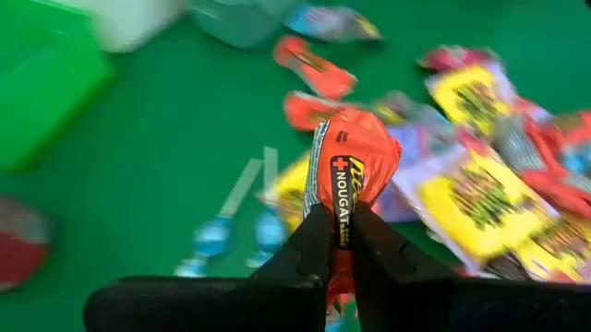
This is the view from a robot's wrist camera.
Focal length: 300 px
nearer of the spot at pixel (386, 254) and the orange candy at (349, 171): the spot at pixel (386, 254)
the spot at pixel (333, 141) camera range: 11.4 cm
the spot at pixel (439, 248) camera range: 20.8 cm
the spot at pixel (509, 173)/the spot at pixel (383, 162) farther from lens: the spot at pixel (509, 173)
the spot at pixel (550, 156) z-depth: 20.1 cm
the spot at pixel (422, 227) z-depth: 21.5 cm
